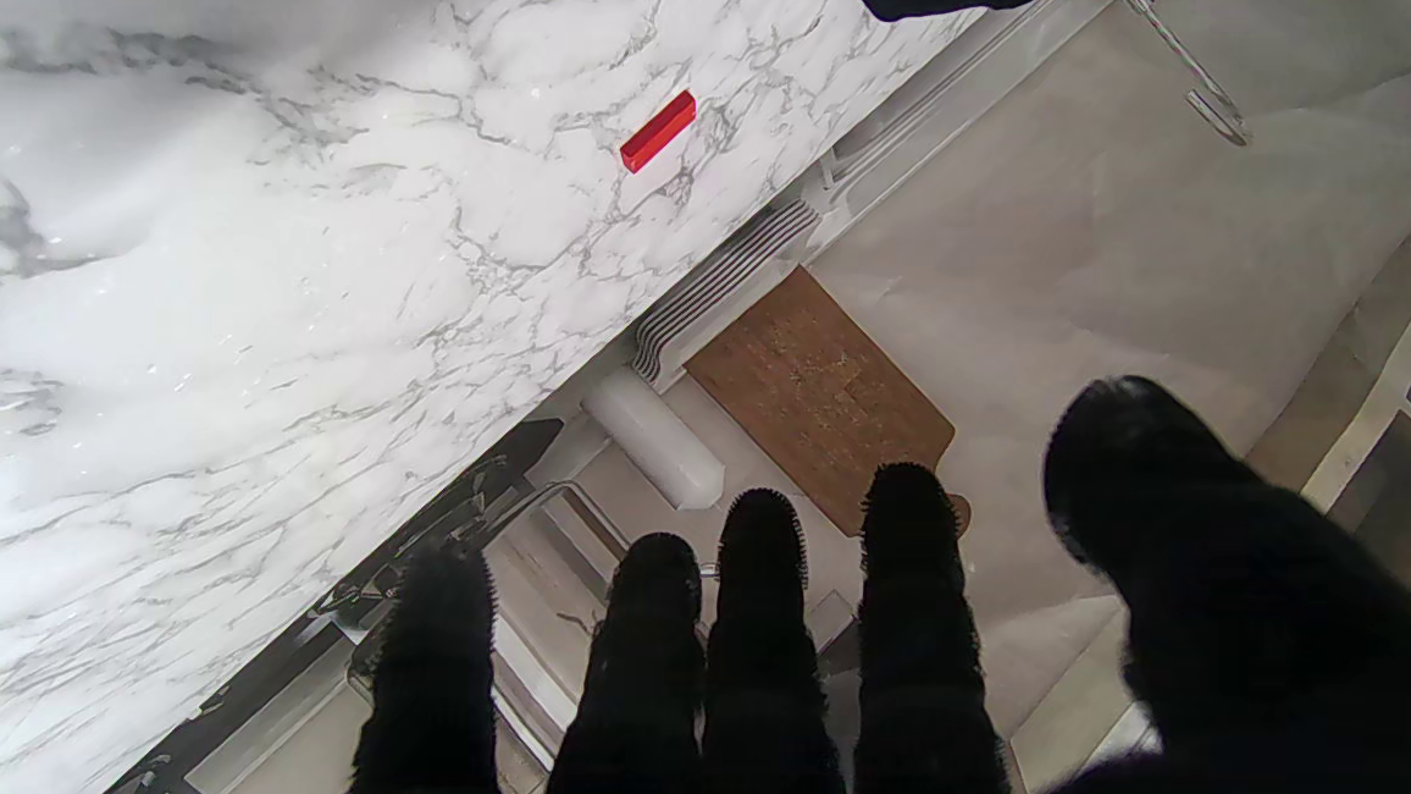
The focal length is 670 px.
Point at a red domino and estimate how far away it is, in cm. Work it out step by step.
Location: (660, 131)
Endpoints: (624, 164), (695, 99)
Apparent size = sqrt((695 - 624)**2 + (164 - 99)**2) = 96 px
Physical size ~ 4.7 cm
Depth = focal length * physical size / apparent size = 670 * 4.7 / 96 = 32.8 cm
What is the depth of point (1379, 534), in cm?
70.6
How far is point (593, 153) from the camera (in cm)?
29.9
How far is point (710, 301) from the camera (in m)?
0.675
